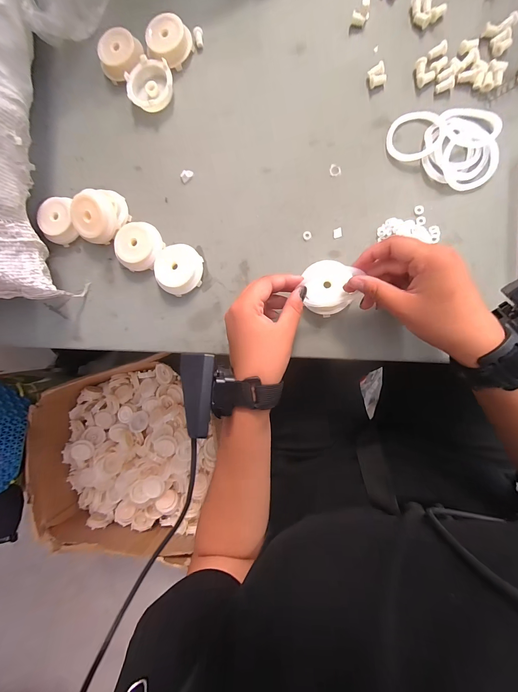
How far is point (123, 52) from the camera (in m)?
0.332
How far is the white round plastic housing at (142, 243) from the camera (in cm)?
33.1
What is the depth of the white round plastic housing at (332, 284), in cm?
29.5
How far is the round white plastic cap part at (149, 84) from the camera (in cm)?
34.1
